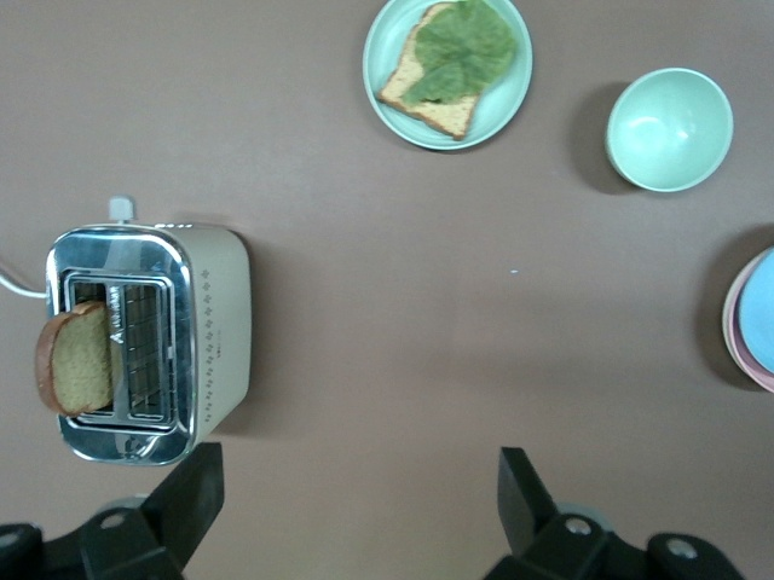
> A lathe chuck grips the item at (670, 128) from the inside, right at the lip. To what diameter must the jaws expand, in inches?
5.0
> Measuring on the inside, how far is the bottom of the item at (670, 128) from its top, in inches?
1.3
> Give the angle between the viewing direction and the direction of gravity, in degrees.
8
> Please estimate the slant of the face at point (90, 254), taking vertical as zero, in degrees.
88
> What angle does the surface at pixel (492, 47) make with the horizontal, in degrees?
4
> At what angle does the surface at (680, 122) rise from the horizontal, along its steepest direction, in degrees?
21
